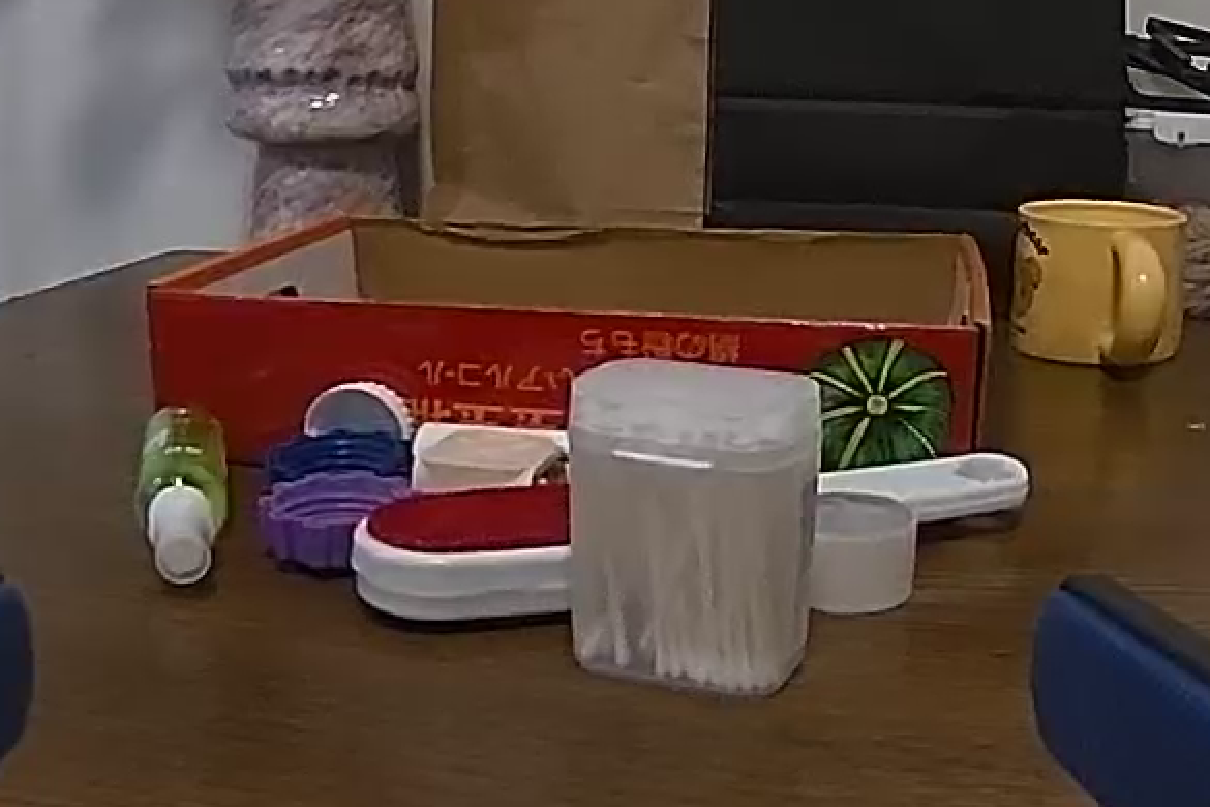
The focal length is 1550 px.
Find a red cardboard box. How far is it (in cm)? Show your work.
Location: (482, 321)
Endpoints: (150, 342), (987, 332)
Size in the image = sqrt((987 - 150)^2 + (342 - 332)^2) = 837 px
Actual size: about 32.4 cm
Distance = focal length * actual size / size in the image = 1550 * 32.4 / 837 = 60.0 cm
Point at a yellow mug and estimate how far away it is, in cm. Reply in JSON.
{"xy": [1091, 257], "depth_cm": 75.9}
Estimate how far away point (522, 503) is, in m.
0.478
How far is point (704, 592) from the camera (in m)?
0.400
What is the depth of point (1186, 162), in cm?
86.9
